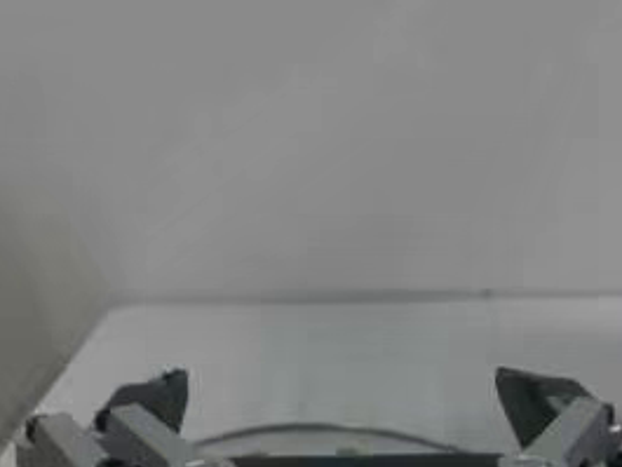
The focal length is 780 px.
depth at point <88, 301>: 27.8 inches
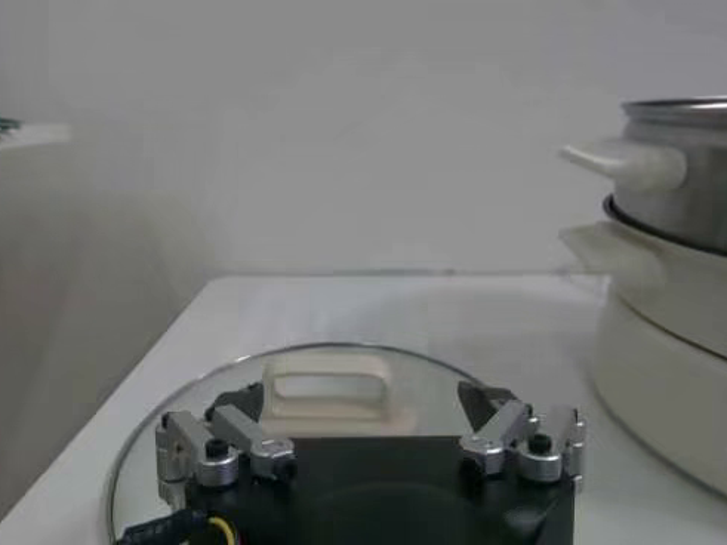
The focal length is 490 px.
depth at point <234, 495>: 5.5 inches
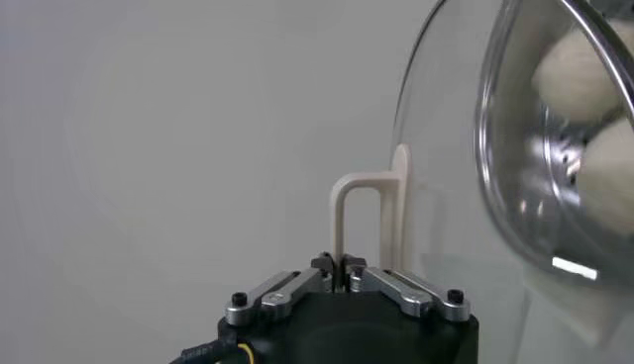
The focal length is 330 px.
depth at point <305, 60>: 19.7 inches
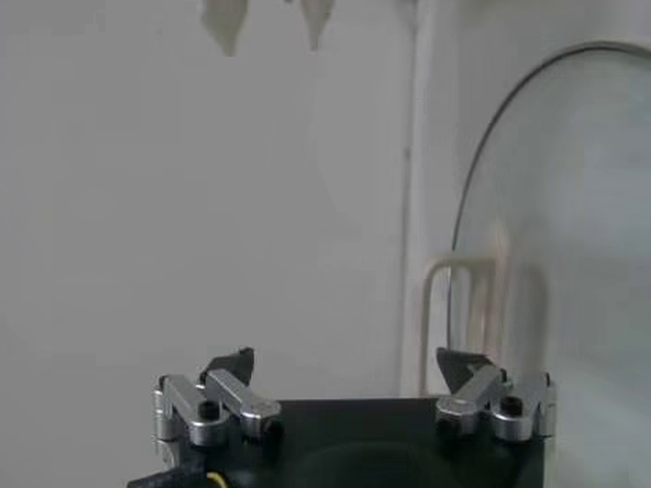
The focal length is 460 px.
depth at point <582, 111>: 9.0 inches
